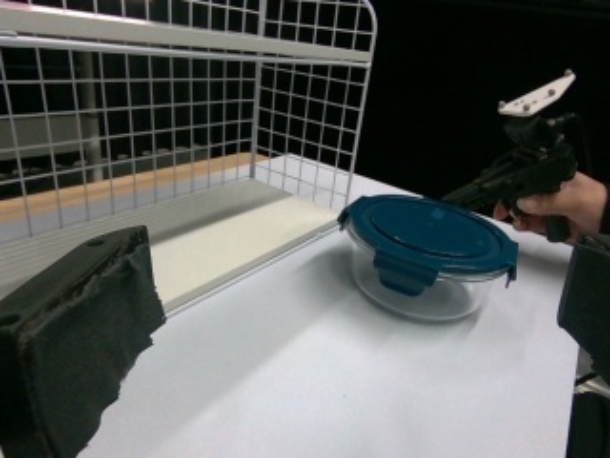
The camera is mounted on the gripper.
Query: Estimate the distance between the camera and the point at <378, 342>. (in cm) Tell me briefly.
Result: Approximately 32.0 cm.
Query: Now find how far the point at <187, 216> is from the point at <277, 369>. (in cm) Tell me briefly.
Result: Approximately 22.1 cm.
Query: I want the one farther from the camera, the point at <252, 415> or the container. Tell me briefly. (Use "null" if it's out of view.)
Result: The container sits farther back.
